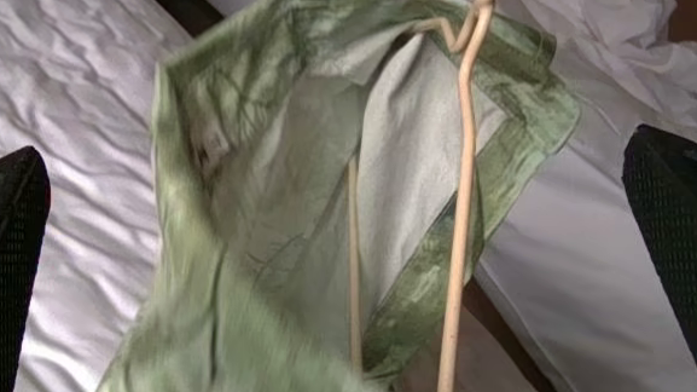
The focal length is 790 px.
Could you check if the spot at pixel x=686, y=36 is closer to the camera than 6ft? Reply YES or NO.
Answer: NO.
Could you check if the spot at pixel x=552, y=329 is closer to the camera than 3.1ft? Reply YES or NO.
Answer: NO.
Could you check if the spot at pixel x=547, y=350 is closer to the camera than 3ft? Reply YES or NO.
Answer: NO.
